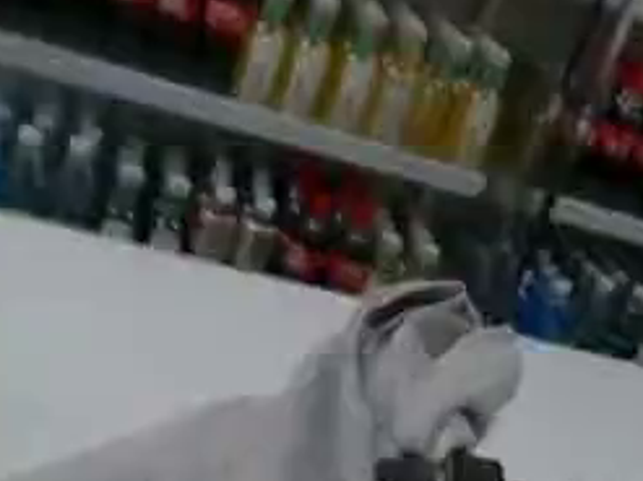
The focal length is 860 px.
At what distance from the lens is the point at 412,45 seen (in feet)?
4.389

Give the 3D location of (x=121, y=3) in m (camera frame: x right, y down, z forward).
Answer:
(-0.284, -0.339, 1.262)

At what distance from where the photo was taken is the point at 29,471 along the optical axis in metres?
0.367

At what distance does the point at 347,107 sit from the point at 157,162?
12.81 inches

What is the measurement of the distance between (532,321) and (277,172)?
1.734 ft

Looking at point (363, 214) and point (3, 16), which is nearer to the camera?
point (3, 16)

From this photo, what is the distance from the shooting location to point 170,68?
131.0 cm

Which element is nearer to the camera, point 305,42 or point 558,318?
point 305,42

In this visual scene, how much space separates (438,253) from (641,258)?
0.525m

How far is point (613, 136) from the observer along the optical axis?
1434 millimetres

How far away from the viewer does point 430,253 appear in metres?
1.455

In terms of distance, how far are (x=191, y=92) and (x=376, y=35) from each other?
295 millimetres

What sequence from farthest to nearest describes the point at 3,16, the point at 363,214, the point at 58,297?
the point at 363,214 → the point at 3,16 → the point at 58,297

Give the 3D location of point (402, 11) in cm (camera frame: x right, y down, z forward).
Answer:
(13.4, -37.1, 139.9)

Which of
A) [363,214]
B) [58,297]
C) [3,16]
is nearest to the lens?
[58,297]

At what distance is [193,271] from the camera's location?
0.592 meters

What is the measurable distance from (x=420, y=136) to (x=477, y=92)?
0.116 metres

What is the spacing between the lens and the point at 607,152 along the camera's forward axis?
4.734ft

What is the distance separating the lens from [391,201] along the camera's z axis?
62.80 inches

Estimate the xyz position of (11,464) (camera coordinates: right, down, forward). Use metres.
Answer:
(-0.129, 0.094, 0.367)

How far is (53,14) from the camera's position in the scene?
1.287 m

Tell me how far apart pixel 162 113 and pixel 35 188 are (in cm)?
27.1
